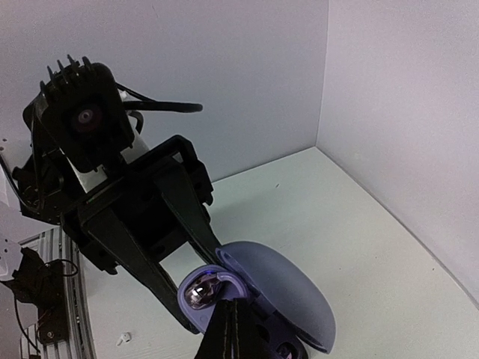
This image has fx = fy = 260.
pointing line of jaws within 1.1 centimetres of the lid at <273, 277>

No

